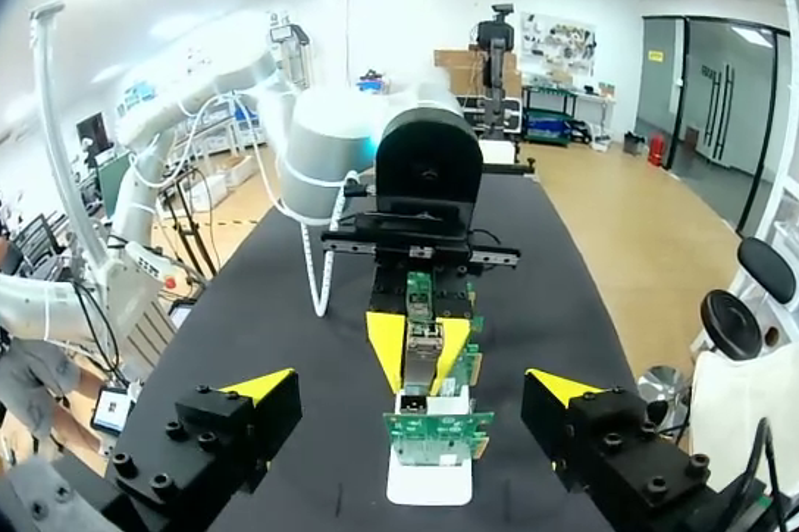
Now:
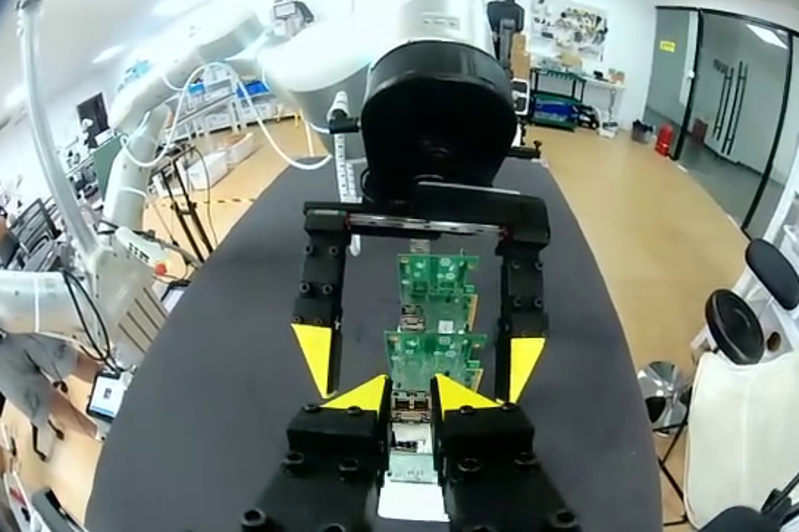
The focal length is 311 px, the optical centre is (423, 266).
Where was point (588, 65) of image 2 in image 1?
[578, 80]
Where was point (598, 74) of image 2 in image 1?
[589, 88]
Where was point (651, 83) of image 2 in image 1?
[641, 93]
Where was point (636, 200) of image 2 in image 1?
[631, 211]
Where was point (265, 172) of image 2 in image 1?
[265, 196]
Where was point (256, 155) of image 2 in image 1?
[254, 178]
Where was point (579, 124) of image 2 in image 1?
[572, 139]
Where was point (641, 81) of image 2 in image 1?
[631, 93]
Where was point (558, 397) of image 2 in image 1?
hidden
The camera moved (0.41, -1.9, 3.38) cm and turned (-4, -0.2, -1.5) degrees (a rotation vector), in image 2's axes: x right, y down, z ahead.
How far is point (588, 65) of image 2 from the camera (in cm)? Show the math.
In image 1: (578, 80)
Lens distortion: too large to triangulate
Estimated depth: about 294.0 cm
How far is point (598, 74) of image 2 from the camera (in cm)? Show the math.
In image 1: (589, 88)
Lens distortion: too large to triangulate
Estimated depth: about 298.5 cm
